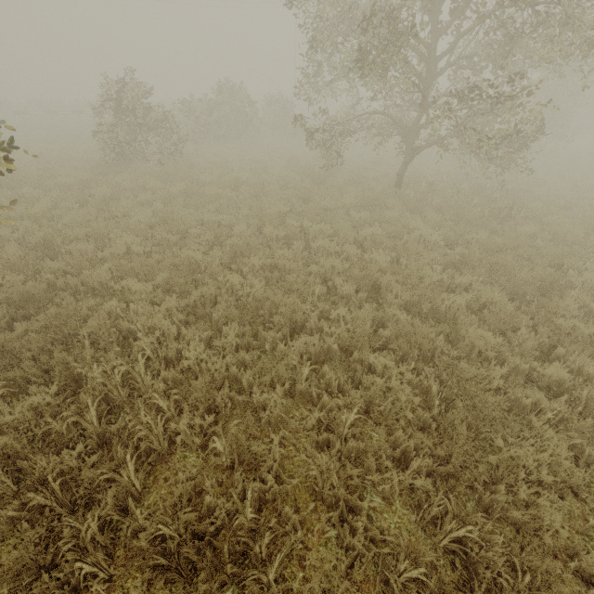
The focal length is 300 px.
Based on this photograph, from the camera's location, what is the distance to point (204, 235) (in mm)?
7582

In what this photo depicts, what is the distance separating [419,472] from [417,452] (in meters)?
0.25

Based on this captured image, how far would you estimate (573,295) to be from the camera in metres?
6.34

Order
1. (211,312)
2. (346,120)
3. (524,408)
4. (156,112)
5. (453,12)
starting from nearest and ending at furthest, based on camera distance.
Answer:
(524,408) → (211,312) → (453,12) → (346,120) → (156,112)

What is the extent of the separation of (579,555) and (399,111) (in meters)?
15.1

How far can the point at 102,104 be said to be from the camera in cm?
1260

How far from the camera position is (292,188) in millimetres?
10891

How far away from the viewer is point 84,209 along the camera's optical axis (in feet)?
28.0

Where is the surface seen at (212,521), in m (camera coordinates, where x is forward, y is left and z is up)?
(2.80, 0.80, -2.12)

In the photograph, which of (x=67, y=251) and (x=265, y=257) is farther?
(x=67, y=251)

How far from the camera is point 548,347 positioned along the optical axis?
5219 millimetres

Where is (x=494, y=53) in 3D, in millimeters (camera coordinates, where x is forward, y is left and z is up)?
(8664, -5753, 7107)

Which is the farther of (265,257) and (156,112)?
(156,112)

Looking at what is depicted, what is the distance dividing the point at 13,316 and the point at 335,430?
225 inches

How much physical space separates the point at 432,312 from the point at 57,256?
867 cm

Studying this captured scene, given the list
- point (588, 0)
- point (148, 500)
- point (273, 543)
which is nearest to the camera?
point (273, 543)

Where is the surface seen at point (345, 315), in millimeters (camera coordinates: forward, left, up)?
(5305, -870, -323)

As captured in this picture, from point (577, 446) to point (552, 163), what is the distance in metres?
18.8

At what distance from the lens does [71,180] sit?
1091 cm

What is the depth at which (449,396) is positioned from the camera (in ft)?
13.4

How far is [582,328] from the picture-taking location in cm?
492

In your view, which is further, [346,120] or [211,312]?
[346,120]

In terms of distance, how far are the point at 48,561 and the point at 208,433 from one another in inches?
65.8
